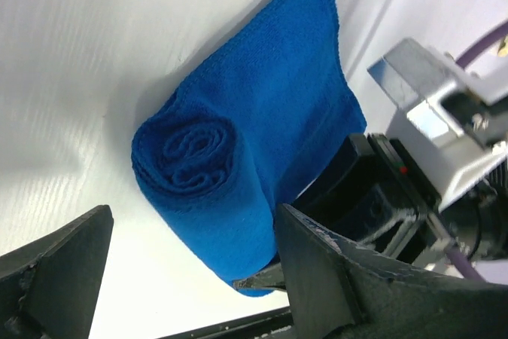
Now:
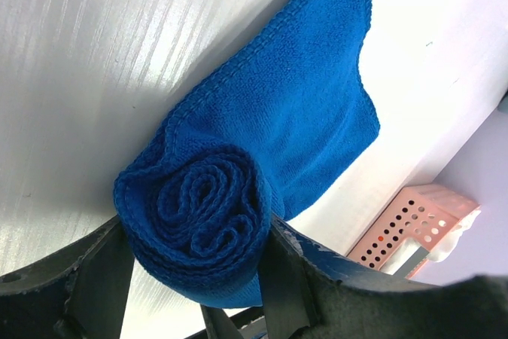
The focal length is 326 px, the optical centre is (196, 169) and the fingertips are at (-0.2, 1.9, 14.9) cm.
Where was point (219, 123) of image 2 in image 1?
[223, 88]
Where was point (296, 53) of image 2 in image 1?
[278, 38]
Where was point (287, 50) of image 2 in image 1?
[271, 35]
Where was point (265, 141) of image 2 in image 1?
[258, 112]
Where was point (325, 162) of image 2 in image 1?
[315, 147]
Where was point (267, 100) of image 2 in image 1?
[258, 73]
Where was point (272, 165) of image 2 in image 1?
[264, 138]
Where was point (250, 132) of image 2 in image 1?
[246, 100]
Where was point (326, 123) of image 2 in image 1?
[313, 108]
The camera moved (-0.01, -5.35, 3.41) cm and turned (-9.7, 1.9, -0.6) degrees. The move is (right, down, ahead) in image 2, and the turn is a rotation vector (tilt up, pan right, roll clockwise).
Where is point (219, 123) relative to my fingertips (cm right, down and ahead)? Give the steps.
In image 1: (223, 88)
Lens distortion: small
Without the rotation = (223, 88) rotated by (9.7, -1.9, 0.6) degrees = (215, 27)
Disparity in y = 27 − 123 = -96 px
Pixels from centre = 27 − 169 = -142 px
Depth = (focal length × move down − pixels from centre × move ahead) / disparity = (326 × (-5.35) − (-142) × 3.41) / (-96) = (-1744.1 − (-484.22)) / (-96) = -1259.88 / (-96) = 13.1 cm
Right of the camera = (x − centre x) × depth / focal length = (219 − 196) × 13.1 / 326 = 0.9 cm
Down from the camera = (y − centre y) × depth / focal length = (123 − 169) × 13.1 / 326 = -1.8 cm
From the fingertips = (right, down, depth) − fingertips = (0.9, -1.8, 13.1) − (-0.2, 1.9, 14.9) = (1.1, -3.7, -1.8) cm
Is that point where the fingertips would close? no
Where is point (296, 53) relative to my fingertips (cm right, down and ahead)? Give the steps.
In image 1: (278, 38)
Lens distortion: small
Without the rotation = (278, 38) rotated by (9.7, -1.9, 0.6) degrees = (275, -29)
Disparity in y = -29 − 53 = -82 px
Pixels from centre = -29 − 169 = -198 px
Depth = (focal length × move down − pixels from centre × move ahead) / disparity = (326 × (-5.35) − (-198) × 3.41) / (-82) = (-1744.1 − (-675.18)) / (-82) = -1068.92 / (-82) = 13.0 cm
Right of the camera = (x − centre x) × depth / focal length = (296 − 196) × 13.0 / 326 = 4.0 cm
Down from the camera = (y − centre y) × depth / focal length = (53 − 169) × 13.0 / 326 = -4.6 cm
From the fingertips = (right, down, depth) − fingertips = (4.0, -4.6, 13.0) − (-0.2, 1.9, 14.9) = (4.2, -6.5, -1.9) cm
Is that point where the fingertips would close? no
